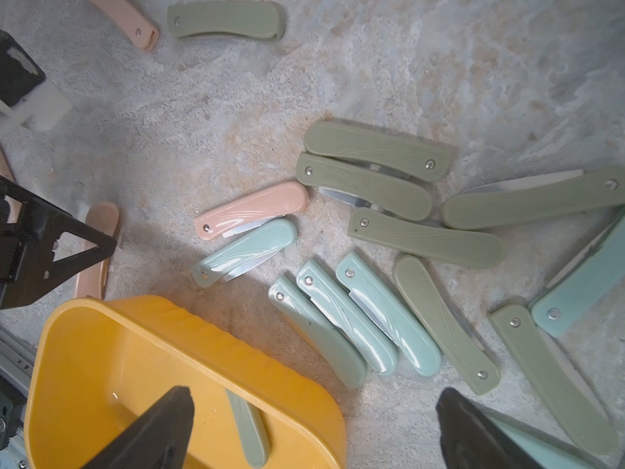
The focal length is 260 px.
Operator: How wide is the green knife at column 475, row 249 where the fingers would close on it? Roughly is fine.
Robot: About 2cm
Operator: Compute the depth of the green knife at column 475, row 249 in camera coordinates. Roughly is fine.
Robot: About 17cm
